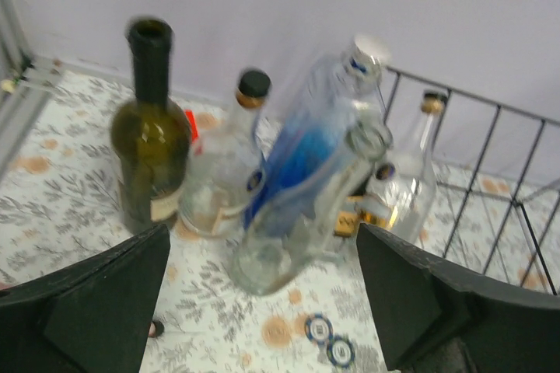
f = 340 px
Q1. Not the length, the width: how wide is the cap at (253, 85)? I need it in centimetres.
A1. Around 2.6 cm

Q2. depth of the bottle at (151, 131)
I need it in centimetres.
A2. Around 28.8 cm

